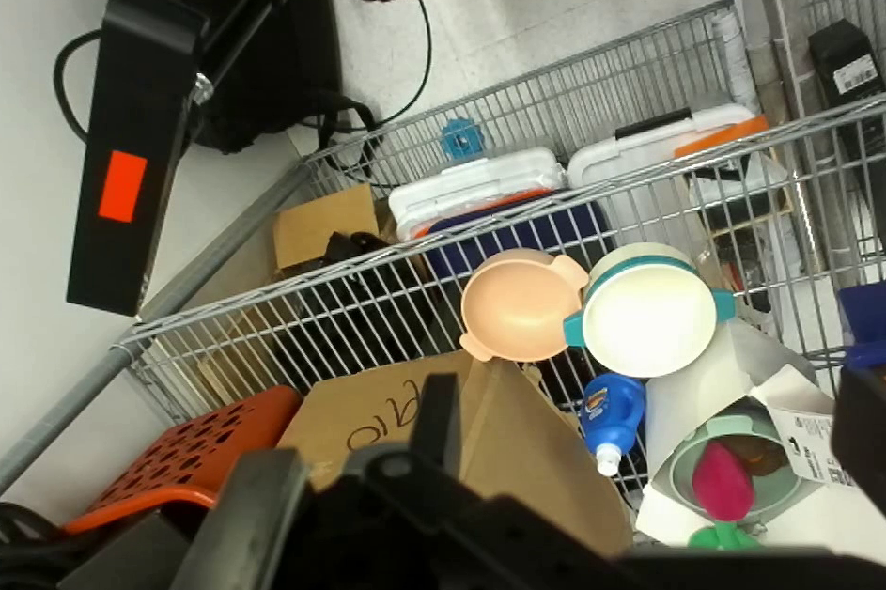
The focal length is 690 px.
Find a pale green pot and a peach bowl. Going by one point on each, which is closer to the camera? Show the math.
Pale green pot: pixel (777, 496), depth ≈ 65.3 cm
Peach bowl: pixel (520, 311), depth ≈ 72.9 cm
Comparison: 65.3 < 72.9
Closer: pale green pot
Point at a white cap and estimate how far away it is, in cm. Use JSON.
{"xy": [607, 459], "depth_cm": 68.7}
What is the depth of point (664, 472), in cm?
68.5
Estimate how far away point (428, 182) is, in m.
1.161
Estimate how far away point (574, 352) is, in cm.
78.5
